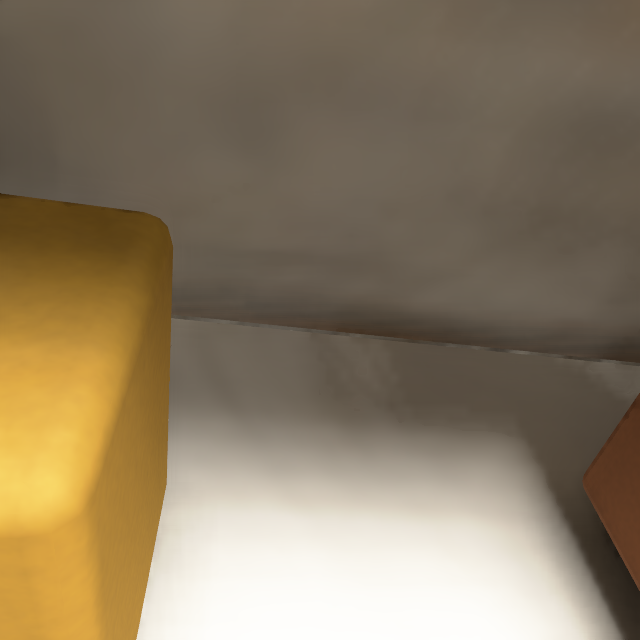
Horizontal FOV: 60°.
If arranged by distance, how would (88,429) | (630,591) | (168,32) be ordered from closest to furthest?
(88,429), (630,591), (168,32)

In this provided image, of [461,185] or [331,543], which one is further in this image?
[461,185]

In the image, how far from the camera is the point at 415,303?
22.62 inches

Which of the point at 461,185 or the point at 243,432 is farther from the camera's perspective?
the point at 461,185

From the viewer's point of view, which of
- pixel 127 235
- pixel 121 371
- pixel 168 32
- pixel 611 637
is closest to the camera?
pixel 121 371

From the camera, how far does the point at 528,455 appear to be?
0.421 meters

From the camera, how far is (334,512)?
0.349 m

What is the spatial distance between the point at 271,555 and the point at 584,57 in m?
0.439

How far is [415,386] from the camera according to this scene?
0.464 m

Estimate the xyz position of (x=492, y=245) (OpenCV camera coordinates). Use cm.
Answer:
(16.8, -7.3, 54.0)

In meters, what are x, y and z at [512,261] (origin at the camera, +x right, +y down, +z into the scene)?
(0.192, -0.058, 0.552)

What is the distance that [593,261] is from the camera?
55.9 cm

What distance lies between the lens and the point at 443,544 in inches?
13.53

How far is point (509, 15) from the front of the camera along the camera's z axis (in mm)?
424

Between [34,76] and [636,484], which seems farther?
[34,76]

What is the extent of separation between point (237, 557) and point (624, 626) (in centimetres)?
22.7

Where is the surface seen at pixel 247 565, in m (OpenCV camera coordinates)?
(-0.041, 0.137, 0.310)

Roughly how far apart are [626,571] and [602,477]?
66mm

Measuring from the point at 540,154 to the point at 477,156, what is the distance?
5.7 centimetres

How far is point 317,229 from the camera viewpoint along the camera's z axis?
518 mm

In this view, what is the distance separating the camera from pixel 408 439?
1.352ft

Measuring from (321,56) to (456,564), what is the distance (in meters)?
0.375

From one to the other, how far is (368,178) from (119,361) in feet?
1.251
